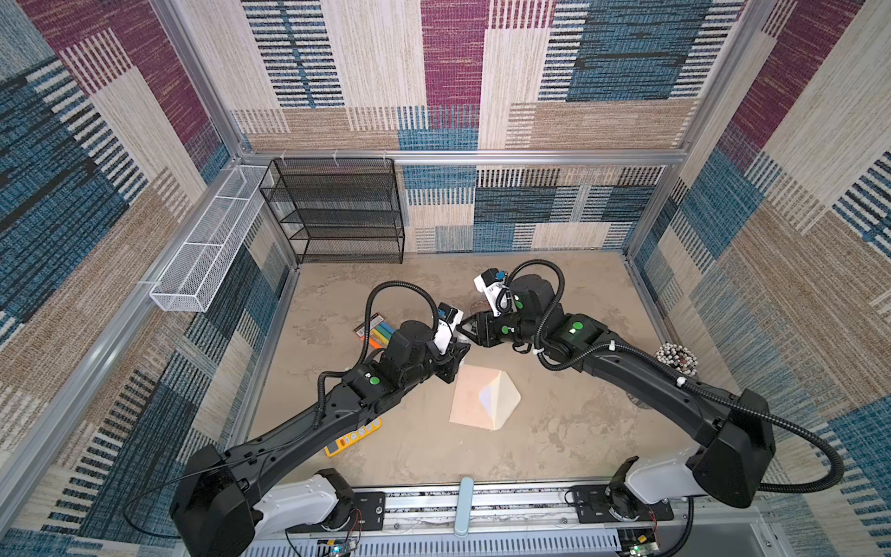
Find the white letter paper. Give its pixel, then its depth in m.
(488, 395), 0.915 m
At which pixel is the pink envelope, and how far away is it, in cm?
(484, 398), 91.0 cm
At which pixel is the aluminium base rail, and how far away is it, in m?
(545, 517), 0.744 m
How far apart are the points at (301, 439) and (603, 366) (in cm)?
43.6
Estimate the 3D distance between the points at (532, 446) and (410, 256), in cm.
73.0
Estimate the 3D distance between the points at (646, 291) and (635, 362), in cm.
79.4
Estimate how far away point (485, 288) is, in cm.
68.7
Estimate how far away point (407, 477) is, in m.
0.79
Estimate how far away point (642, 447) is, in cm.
82.5
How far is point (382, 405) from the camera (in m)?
0.55
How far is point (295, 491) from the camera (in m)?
0.56
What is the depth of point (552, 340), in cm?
56.7
